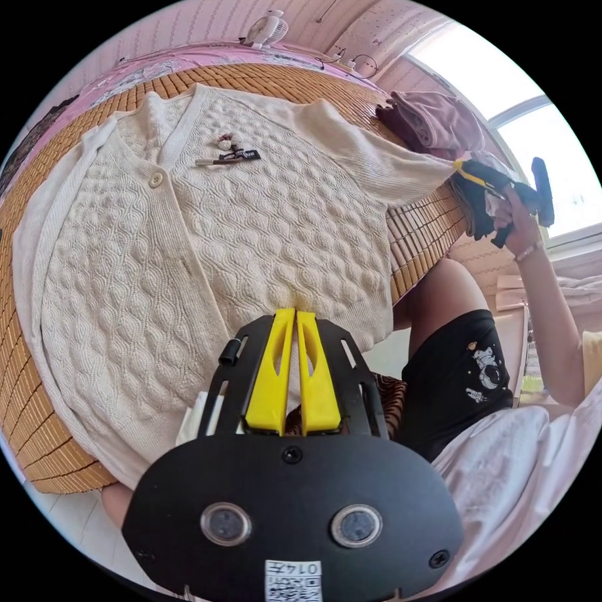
Operator: Let me know the depth of the point at 159,196.
Robot: 14.6 centimeters.
Operator: whats closer to the camera the point at 264,235 or the point at 380,180
Robot: The point at 264,235.
Operator: am i right that the point at 247,381 is further from camera than the point at 233,290
Robot: No.
Operator: closer to camera: the point at 136,357 or the point at 262,176?
Robot: The point at 136,357.
